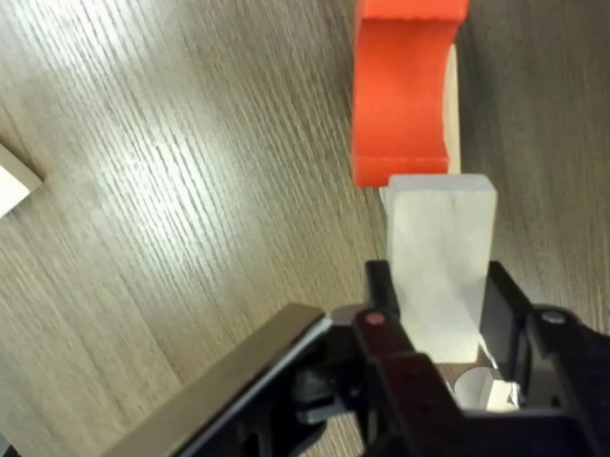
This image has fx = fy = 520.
(1) Hey, which is nearer the camera, the spot at (413, 152) or the pale wooden block at (442, 244)?
Solution: the pale wooden block at (442, 244)
(2) Hey, which is nearer the camera, the spot at (86, 51) or the red-orange block at (394, 96)?
Solution: the red-orange block at (394, 96)
(3) Hey, which is nearer the camera, the spot at (486, 92) or the spot at (590, 443)?
Solution: the spot at (590, 443)
(4) Hey, which is nearer the camera, the spot at (138, 244) or the spot at (314, 30)?
Solution: the spot at (314, 30)
(5) What distance separates the spot at (195, 57) from the camera, in inches?
Solution: 9.1 inches
(6) Not the pixel distance, the real one: how far is the pale wooden block at (442, 244) from the spot at (138, 244), in inches?
Solution: 6.6 inches
(7) Any idea how far the spot at (486, 92) is from the red-orange block at (394, 96), in inches?
Solution: 3.7 inches
(8) Straight-line distance, the spot at (195, 57) to the spot at (314, 30), in inches?
Solution: 2.1 inches
